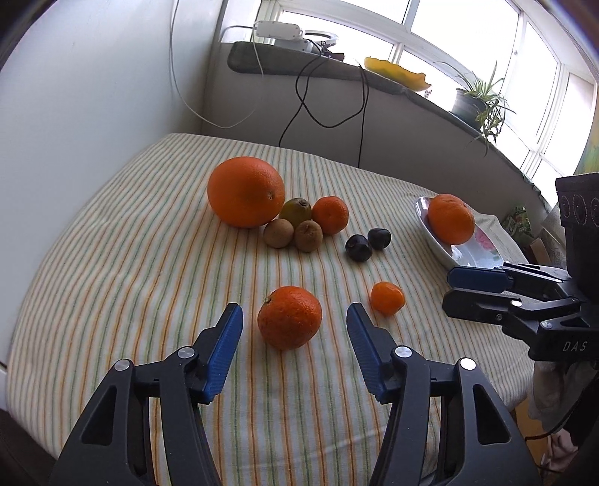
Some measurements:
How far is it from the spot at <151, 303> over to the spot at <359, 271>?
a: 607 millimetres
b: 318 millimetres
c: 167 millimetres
c
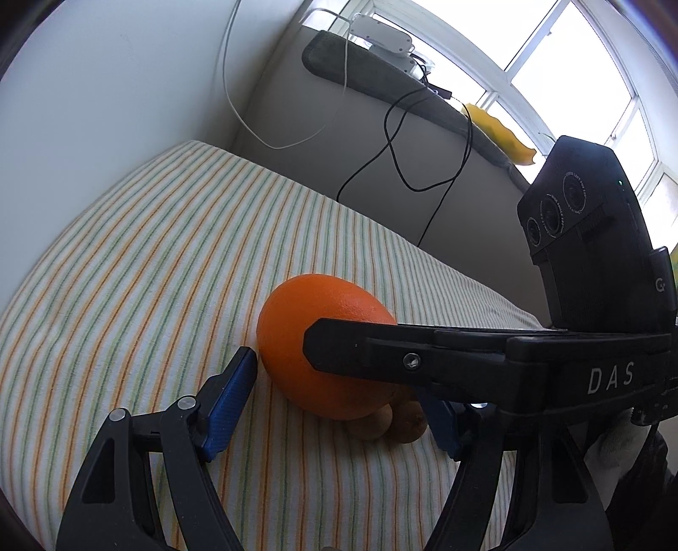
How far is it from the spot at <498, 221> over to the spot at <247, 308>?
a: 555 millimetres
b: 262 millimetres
a
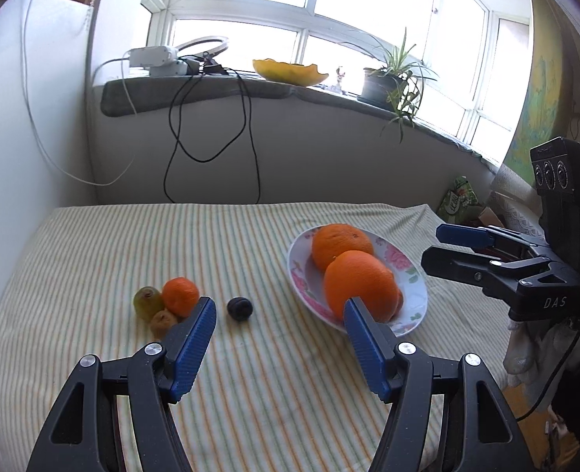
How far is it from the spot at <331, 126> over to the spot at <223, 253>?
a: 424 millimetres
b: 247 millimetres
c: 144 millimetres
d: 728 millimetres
a
